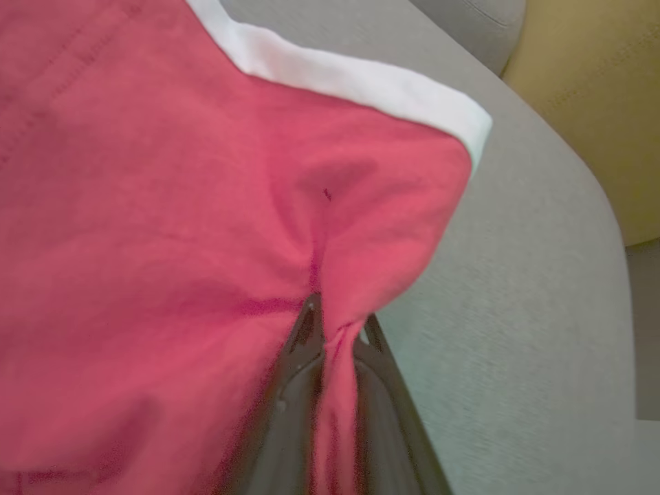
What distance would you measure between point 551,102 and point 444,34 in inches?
8.07

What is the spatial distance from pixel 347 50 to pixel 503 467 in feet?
0.790

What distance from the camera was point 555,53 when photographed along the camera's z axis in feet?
1.336

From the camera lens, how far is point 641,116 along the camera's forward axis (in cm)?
35.8

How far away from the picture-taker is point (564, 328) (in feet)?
0.697

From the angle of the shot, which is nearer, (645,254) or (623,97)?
(623,97)

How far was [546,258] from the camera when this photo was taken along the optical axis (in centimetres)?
23.1

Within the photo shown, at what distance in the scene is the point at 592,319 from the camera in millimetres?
235

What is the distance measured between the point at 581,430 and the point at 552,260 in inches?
4.33

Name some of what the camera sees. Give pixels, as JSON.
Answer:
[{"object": "garment", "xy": [130, 206]}]

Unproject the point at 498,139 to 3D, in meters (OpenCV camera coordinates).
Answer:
(0.125, -0.080, 0.256)

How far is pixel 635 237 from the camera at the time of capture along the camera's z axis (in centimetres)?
48.3

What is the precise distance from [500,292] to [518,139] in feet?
0.490

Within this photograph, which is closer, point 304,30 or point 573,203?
point 304,30

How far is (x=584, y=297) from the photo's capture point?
240 mm

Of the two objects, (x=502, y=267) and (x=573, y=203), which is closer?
(x=502, y=267)

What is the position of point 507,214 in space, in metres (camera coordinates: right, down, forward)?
(0.116, -0.021, 0.224)

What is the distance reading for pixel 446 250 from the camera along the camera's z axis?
0.183 m
